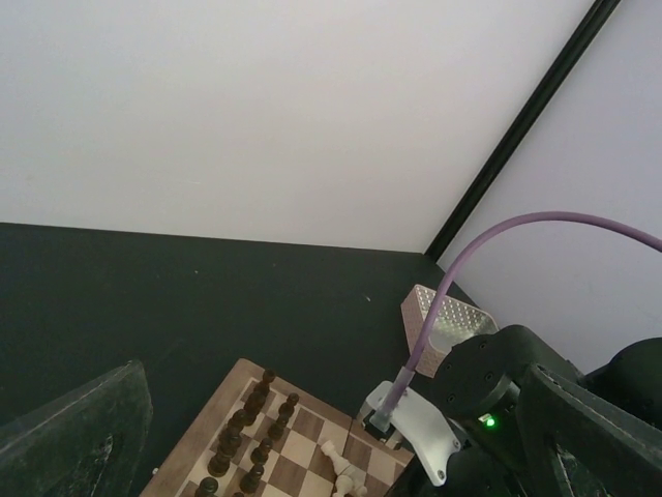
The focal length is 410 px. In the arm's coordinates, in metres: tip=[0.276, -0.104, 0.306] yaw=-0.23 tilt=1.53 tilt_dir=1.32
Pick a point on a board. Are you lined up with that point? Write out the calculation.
Board: pixel (297, 470)
Where the gripper would land if lowered vertically: below the image
Gap right in the image ~ 0.083 m
Gap up in the image ~ 0.164 m
Image right, in the arm's axes = (cos(yaw), sin(yaw)) = (cos(-0.23), sin(-0.23)) = (0.974, -0.228)
Image up, in the arm's axes = (-sin(yaw), cos(yaw)) = (0.228, 0.974)
Move = gap right * image right + gap up * image up = 0.083 * (0.974, -0.228) + 0.164 * (0.228, 0.974) = (0.118, 0.141) m
New position = tip + move = (0.276, -0.104) + (0.118, 0.141) = (0.394, 0.037) m
Length of the move = sqrt(0.118**2 + 0.141**2) = 0.184 m
Lined up (within 0.02 m)? 0.184 >= 0.02, so no
